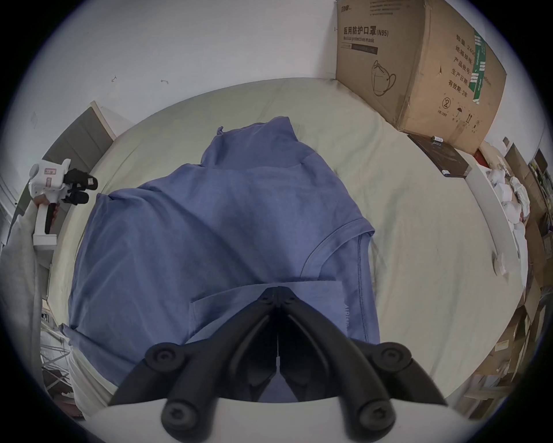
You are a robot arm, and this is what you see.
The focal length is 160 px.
Input: Need the camera-distance difference: the shirt seen at (209, 216) minus the neckline seen at (332, 243). I need it in millimetres.
Output: 28
Input: closer one? the spot at pixel (376, 97) / the spot at pixel (311, 241)
Output: spot at pixel (311, 241)
Input: I need to know: is the spot at pixel (196, 143) nearer the camera than the spot at pixel (223, 251) is? True or false?
Output: False
Input: Depth to the spot at pixel (335, 146), please. I need it in millimetres.
Output: 275
Input: Checking: how far is the spot at pixel (273, 170) from my camera right now, in millimetres?
Output: 237
Input: Tell me how far into the scene the spot at pixel (415, 202) sits, measured from the camera. I need it in millimetres.
Output: 202
